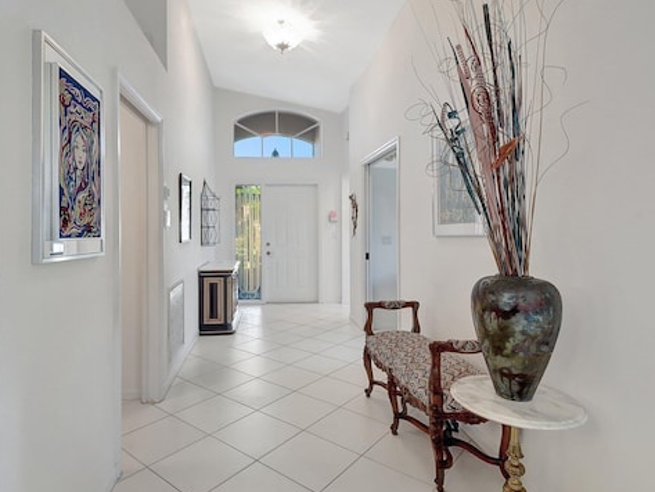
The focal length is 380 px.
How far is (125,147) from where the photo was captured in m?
2.73

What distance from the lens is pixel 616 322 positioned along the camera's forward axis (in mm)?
1517

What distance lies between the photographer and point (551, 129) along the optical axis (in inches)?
71.2

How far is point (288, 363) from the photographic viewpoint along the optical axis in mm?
3785

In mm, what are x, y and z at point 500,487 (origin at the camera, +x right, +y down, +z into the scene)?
(853, 1203, 2061)

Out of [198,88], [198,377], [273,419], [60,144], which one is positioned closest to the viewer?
[60,144]

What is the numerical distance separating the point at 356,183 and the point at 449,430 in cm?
332

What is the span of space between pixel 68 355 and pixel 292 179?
5.46m

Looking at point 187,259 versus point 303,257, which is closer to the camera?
point 187,259

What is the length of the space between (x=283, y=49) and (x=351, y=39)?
0.75 metres

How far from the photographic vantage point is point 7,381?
3.51 ft

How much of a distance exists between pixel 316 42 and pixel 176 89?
68.6 inches

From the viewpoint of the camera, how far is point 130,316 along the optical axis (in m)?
2.82

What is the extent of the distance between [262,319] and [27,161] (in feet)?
15.3

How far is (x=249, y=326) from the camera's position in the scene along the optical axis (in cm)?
521

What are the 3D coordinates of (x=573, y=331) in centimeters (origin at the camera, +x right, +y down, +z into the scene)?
(102, 35, 172)

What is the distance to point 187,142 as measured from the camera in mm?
3906

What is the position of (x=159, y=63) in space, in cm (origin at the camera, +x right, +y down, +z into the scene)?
(-131, -142, 277)

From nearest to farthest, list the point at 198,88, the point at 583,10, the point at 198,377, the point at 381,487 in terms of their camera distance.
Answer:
the point at 583,10
the point at 381,487
the point at 198,377
the point at 198,88

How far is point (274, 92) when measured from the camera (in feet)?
20.1

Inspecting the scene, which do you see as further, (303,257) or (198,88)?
(303,257)

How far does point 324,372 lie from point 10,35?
326 centimetres
